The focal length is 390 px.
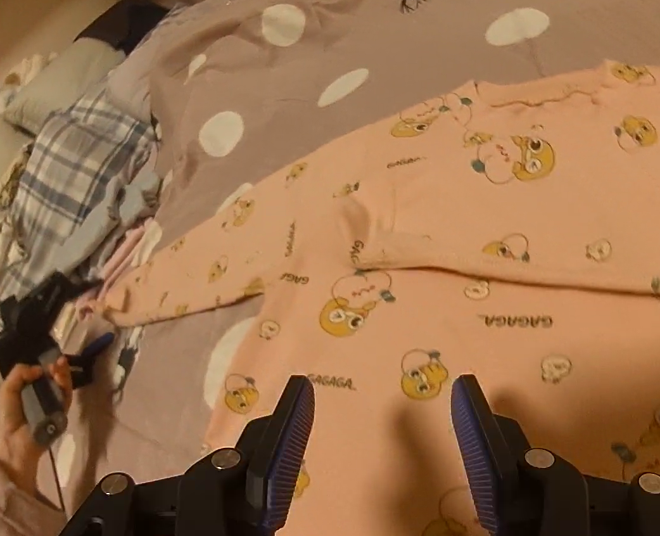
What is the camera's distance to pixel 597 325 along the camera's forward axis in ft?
0.42

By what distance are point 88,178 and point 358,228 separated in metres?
0.79

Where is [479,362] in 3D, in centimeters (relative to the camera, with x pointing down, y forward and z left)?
(4.0, 15.3, -6.3)

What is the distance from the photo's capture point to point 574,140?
0.19m

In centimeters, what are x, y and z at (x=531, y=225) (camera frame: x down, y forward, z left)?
(-2.2, 17.4, -9.9)

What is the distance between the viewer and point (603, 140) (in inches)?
6.78

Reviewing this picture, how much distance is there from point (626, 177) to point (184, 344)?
13.14 inches

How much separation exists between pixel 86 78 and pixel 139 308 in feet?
3.27

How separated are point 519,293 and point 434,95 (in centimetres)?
20.7

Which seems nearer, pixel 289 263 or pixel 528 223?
pixel 528 223

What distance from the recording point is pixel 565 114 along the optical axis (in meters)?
0.20

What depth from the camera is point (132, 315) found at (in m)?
0.41

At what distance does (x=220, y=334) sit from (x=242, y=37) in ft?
1.44

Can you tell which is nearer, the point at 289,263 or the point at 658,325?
the point at 658,325

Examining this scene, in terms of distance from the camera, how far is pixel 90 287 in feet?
1.40

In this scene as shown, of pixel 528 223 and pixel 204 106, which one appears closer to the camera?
pixel 528 223

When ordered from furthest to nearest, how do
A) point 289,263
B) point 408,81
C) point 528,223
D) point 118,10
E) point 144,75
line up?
point 118,10
point 144,75
point 408,81
point 289,263
point 528,223

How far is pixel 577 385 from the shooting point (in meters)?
0.12

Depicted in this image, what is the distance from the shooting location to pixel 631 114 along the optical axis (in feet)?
0.55

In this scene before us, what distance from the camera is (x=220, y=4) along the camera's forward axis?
2.942 ft

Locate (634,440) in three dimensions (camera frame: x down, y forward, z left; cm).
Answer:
(6.0, 9.6, -10.4)

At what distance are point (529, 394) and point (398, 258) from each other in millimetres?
106

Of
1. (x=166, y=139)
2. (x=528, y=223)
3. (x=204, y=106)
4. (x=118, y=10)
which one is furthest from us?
(x=118, y=10)
